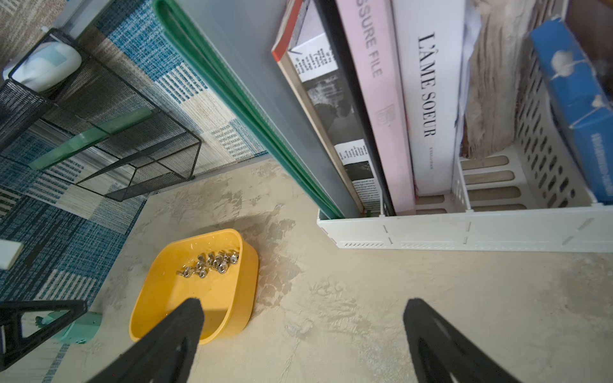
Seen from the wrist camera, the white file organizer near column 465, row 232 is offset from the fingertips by 17.4 centimetres right.
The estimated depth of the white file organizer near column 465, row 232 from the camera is 23.1 centimetres.
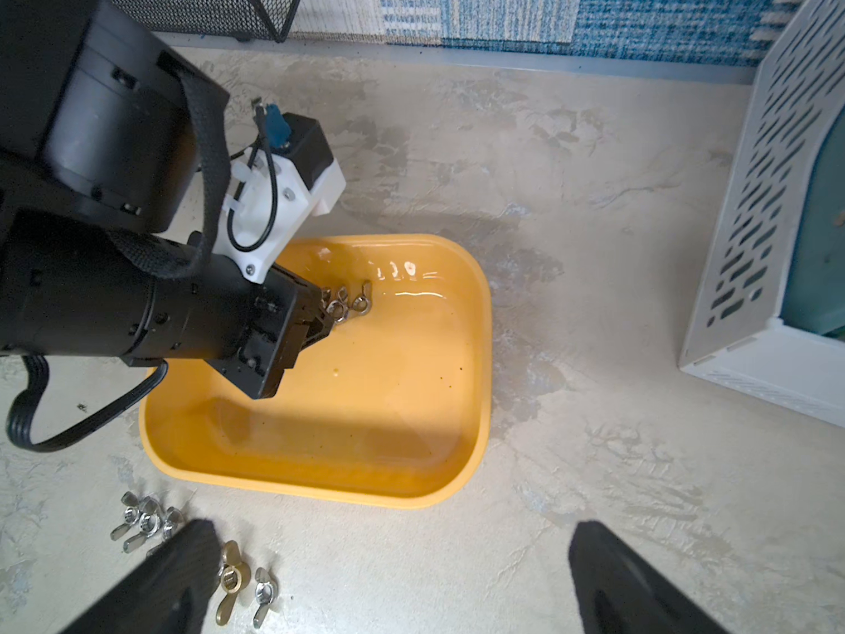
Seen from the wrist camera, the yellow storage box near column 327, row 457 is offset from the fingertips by 5.4 centimetres left.
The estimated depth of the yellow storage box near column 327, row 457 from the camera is 29.9 centimetres.
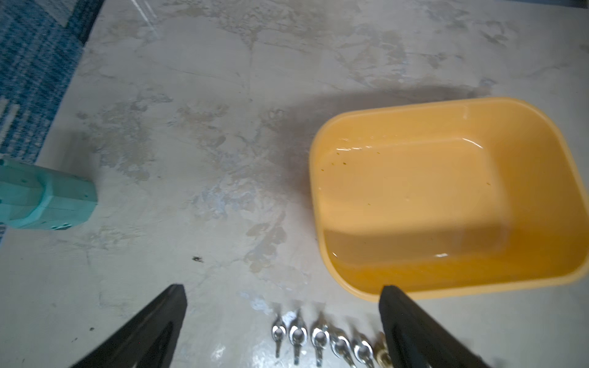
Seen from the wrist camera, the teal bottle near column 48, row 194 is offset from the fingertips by 24.0 centimetres left.
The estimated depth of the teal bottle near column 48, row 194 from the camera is 20.7 centimetres.
